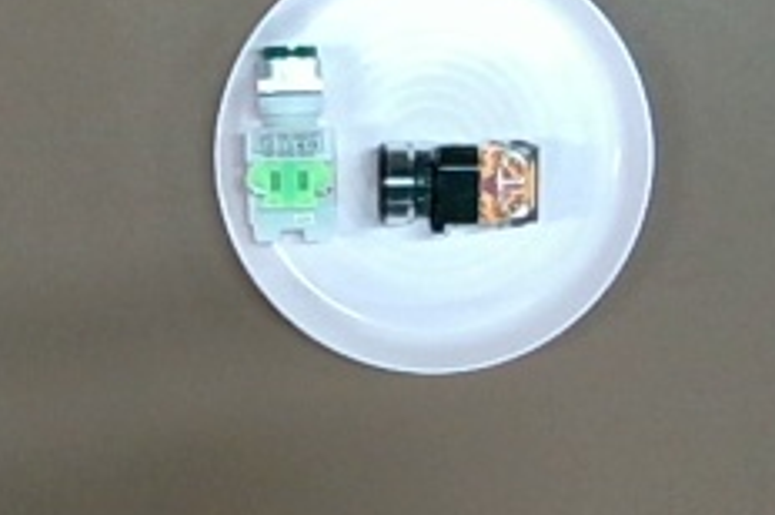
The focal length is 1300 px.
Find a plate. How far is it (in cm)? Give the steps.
Pixel: (452, 38)
Opposite edges: (215, 155), (653, 155)
Size in the image = 653 - 215 = 438 px
True size ~ 18.5 cm
Distance from the camera = focal length * true size / size in the image = 1300 * 18.5 / 438 = 54.9 cm
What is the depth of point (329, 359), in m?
0.573
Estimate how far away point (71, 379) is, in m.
0.582
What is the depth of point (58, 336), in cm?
58.1
